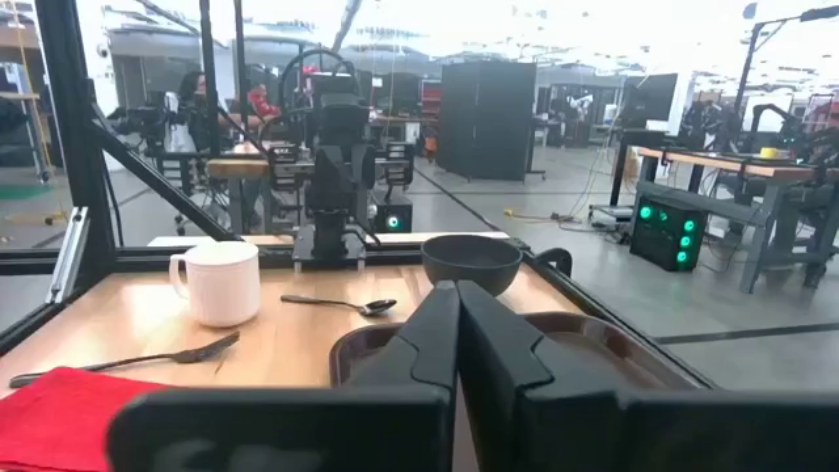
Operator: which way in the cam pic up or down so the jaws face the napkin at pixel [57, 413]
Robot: down
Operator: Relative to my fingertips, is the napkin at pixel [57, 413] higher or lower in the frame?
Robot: lower
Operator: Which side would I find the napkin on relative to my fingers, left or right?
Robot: left
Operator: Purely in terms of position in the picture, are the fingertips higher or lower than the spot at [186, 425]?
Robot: higher
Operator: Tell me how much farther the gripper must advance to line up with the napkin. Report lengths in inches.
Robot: about 7.1 inches
